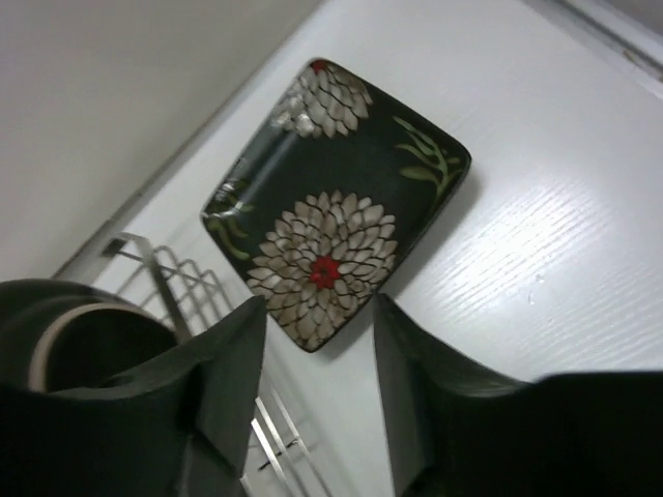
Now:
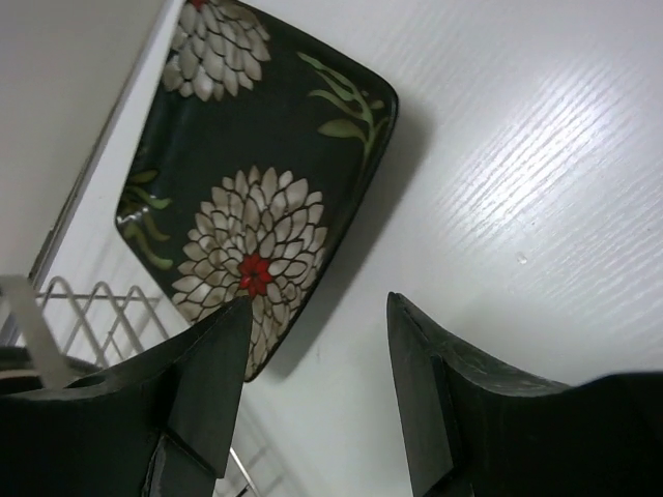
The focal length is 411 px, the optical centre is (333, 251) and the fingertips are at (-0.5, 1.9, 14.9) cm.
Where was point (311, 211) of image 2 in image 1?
[383, 228]
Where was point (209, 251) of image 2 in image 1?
[284, 250]
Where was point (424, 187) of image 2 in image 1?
[473, 223]
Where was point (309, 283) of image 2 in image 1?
[379, 278]
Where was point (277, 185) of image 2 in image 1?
[356, 207]
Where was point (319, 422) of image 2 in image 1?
[360, 397]
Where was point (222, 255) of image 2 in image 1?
[296, 254]
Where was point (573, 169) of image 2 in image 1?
[580, 223]
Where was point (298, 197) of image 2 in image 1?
[374, 217]
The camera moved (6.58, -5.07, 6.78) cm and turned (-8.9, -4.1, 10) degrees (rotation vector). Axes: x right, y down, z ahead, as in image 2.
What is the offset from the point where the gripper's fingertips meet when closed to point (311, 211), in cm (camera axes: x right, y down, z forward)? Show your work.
Same point in image 1: (383, 228)
Lens distortion: small
With the camera's turn undone = (383, 228) rotated by (8.9, 4.1, -10) degrees = (404, 151)
Parallax in x = 404 - 311 = 93 px
Pixels from centre = 404 - 333 = 71 px
Depth = (focal length · move right - pixels from centre · move ahead) / parallax = (411 · 6.58 - 71 · 6.78) / 93 = (2704.38 - 481.38) / 93 = 2223 / 93 = 23.9 cm
Right of the camera = (x - centre x) · depth / focal length = (311 - 333) · 23.9 / 411 = -1.3 cm
Down from the camera = (y - centre y) · depth / focal length = (211 - 251) · 23.9 / 411 = -2.3 cm
Offset = (right, down, depth) - fingertips = (-1.3, -2.3, 23.9) - (-0.5, 1.9, 14.9) = (-0.8, -4.2, 9.0) cm
Is that point where the fingertips would close? no
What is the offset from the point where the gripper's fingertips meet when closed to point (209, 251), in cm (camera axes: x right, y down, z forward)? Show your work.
Same point in image 1: (284, 250)
Lens distortion: small
With the camera's turn undone = (284, 250) rotated by (8.9, 4.1, -10) degrees = (308, 192)
Parallax in x = 308 - 209 = 99 px
Pixels from centre = 308 - 333 = -25 px
Depth = (focal length · move right - pixels from centre · move ahead) / parallax = (411 · 6.58 - (-25) · 6.78) / 99 = (2704.38 - (-169.5)) / 99 = 2873.88 / 99 = 29.0 cm
Right of the camera = (x - centre x) · depth / focal length = (209 - 333) · 29.0 / 411 = -8.7 cm
Down from the camera = (y - centre y) · depth / focal length = (251 - 251) · 29.0 / 411 = 0.0 cm
Offset = (right, down, depth) - fingertips = (-8.7, 0.0, 29.0) - (-0.5, 1.9, 14.9) = (-8.2, -1.9, 14.1) cm
Is that point where the fingertips would close? no
